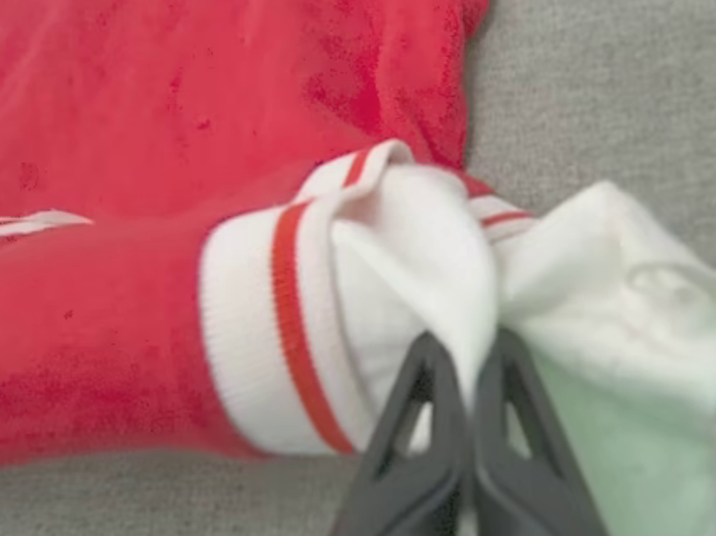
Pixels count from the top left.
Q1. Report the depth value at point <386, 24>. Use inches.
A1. 8.8

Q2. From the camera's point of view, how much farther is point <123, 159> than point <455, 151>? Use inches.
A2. 1.8

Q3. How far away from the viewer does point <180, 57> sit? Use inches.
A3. 10.0

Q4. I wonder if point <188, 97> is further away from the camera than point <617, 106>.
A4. yes

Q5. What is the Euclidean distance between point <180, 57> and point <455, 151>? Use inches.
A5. 4.1

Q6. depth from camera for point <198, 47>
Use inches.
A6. 10.0

